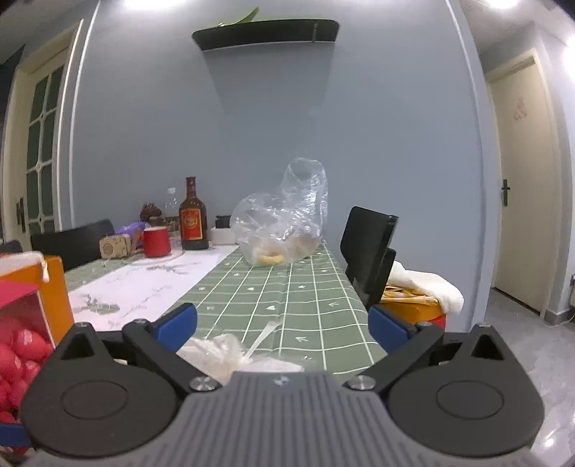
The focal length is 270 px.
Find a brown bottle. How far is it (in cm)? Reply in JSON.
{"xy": [192, 209], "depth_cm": 84.6}
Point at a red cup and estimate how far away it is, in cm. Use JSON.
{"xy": [156, 239], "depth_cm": 76.1}
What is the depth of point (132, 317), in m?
0.360
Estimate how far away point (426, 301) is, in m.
0.709
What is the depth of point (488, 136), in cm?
91.4
